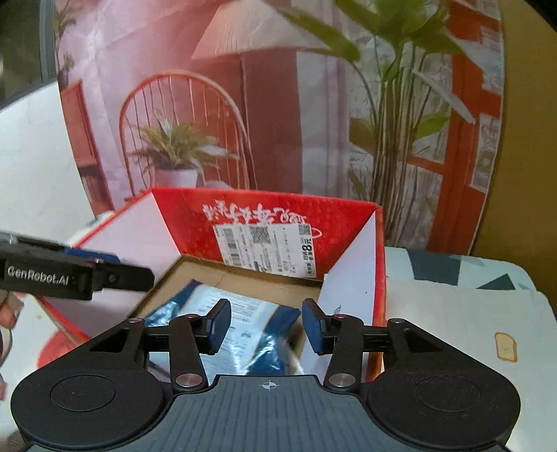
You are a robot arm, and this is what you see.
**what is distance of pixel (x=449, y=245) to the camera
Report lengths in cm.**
46.6 cm

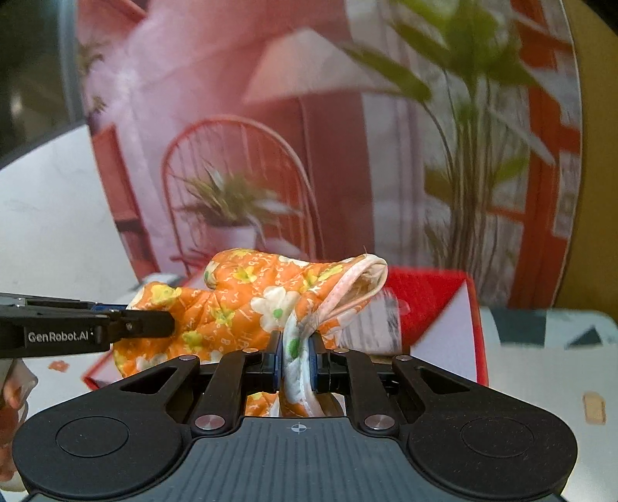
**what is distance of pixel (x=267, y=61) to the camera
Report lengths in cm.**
42.3 cm

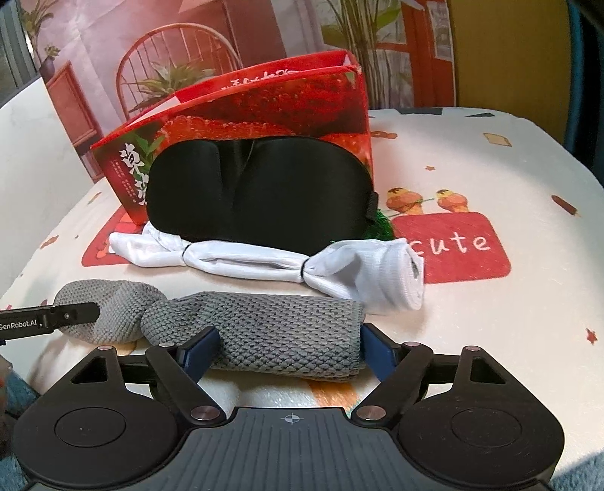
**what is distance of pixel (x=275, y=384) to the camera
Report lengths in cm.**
16.1 cm

